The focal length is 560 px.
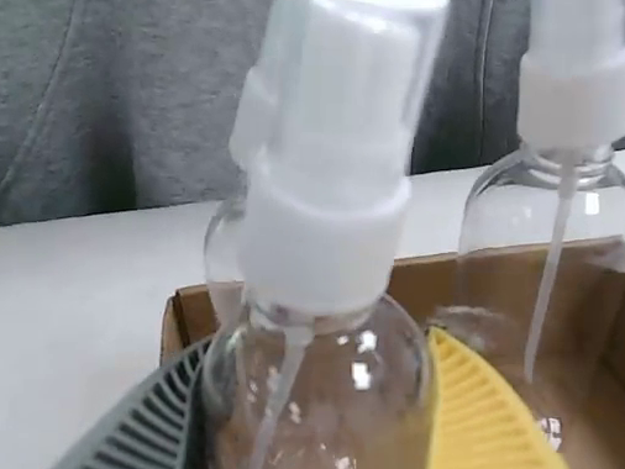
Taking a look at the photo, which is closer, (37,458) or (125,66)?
(37,458)

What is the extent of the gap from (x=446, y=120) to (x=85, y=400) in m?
0.281

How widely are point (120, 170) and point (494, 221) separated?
0.255m

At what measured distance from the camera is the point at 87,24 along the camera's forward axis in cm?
28.9

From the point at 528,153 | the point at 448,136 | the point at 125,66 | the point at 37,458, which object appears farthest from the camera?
the point at 448,136

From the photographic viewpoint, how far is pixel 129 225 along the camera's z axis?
0.942 feet

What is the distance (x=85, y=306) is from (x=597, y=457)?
20.1 centimetres

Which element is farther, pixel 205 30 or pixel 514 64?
pixel 514 64

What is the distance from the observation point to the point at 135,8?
0.924 ft

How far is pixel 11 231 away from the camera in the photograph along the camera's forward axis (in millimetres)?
284

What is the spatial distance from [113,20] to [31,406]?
194 mm

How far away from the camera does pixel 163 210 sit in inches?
11.71

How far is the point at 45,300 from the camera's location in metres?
0.241

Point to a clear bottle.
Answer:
(320, 249)

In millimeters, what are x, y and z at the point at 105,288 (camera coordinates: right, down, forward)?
(-93, 24, 247)

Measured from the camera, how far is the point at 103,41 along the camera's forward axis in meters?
0.294

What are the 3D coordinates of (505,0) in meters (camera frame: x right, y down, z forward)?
(0.112, -0.136, 0.331)

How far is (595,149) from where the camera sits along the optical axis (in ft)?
0.427
